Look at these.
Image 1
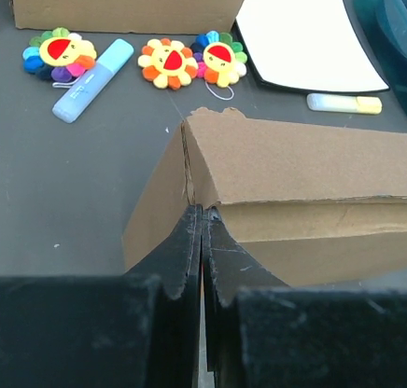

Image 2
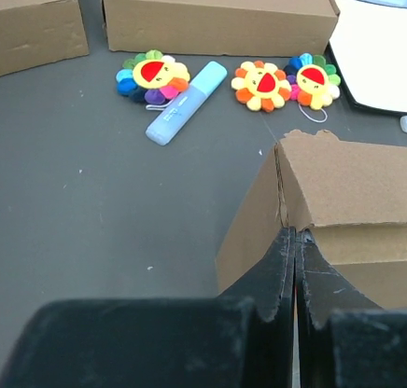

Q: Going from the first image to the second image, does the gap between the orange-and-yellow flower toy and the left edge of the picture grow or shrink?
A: grow
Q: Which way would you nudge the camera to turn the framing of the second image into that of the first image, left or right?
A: right
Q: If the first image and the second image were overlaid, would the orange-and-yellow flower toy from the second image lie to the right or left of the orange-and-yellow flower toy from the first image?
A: right
